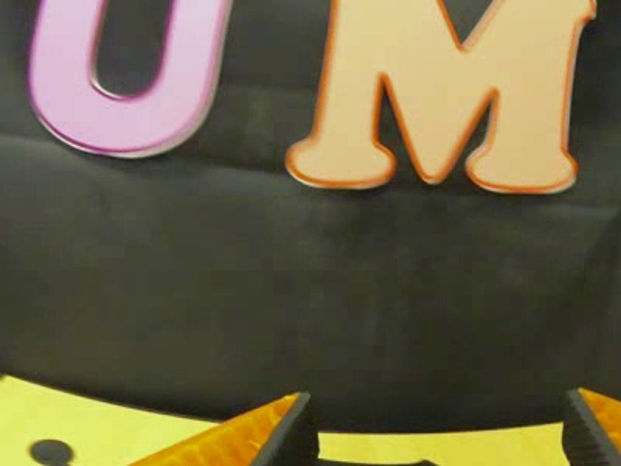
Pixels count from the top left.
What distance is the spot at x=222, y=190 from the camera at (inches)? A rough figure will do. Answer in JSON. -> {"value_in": 20}
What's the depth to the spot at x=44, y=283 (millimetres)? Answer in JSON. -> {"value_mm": 541}
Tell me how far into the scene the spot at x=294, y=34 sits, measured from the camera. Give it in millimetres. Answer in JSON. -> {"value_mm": 490}
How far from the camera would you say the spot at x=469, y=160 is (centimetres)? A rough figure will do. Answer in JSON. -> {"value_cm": 50}
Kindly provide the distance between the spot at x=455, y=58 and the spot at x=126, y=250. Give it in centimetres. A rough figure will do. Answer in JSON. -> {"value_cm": 44}
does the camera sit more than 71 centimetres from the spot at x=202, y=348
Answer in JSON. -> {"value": false}
